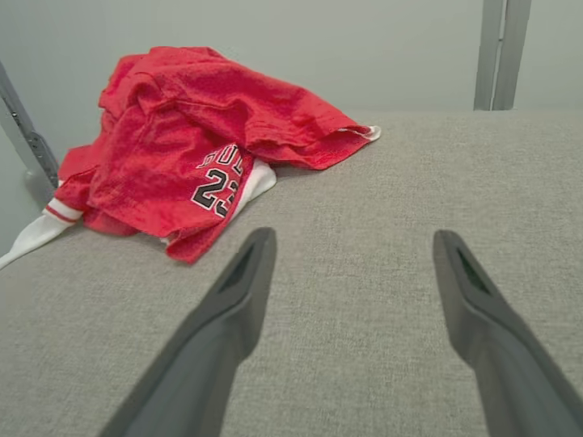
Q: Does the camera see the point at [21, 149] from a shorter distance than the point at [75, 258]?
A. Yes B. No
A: B
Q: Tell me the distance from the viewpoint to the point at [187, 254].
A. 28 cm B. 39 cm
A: A
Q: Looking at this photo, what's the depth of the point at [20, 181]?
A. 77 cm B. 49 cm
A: A
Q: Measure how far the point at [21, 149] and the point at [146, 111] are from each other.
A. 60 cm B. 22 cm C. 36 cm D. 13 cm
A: A
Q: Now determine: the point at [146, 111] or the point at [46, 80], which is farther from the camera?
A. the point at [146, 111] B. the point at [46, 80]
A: B
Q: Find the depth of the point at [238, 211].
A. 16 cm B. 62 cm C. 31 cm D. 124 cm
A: C
